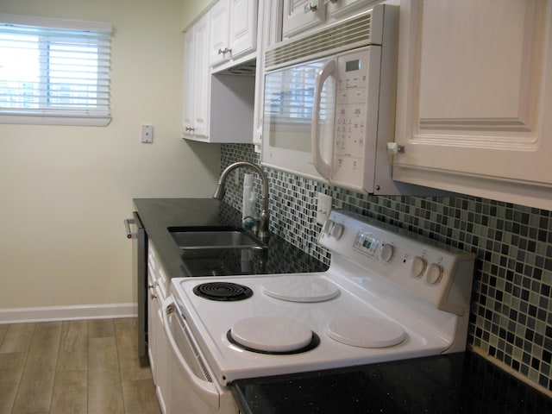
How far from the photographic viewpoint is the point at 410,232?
1523 mm

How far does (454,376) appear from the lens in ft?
4.05

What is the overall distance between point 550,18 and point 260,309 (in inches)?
41.3

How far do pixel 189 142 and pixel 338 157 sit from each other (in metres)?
2.72

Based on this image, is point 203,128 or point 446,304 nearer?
point 446,304

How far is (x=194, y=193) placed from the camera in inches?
154

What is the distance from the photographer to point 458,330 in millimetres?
1329

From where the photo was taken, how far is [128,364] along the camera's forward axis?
311cm

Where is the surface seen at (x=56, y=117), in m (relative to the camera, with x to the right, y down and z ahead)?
(-1.42, -0.58, 3.55)

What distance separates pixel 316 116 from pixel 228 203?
93.3 inches

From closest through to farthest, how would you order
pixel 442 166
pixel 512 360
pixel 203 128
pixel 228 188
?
pixel 442 166 < pixel 512 360 < pixel 203 128 < pixel 228 188

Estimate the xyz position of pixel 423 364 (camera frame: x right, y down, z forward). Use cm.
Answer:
(34, 37, 128)

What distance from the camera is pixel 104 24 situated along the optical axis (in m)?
3.52

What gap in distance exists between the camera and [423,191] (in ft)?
3.96

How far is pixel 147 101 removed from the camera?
3.71 m

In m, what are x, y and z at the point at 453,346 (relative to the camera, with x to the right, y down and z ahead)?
(0.43, 0.34, 1.33)

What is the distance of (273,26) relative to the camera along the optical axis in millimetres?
1911

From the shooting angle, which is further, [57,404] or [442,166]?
[57,404]

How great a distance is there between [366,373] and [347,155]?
487 millimetres

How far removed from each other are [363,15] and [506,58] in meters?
0.40

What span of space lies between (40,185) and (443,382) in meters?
3.10

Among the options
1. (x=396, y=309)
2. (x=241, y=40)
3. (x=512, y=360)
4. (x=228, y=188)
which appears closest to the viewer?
(x=512, y=360)

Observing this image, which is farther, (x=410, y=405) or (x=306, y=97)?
(x=306, y=97)
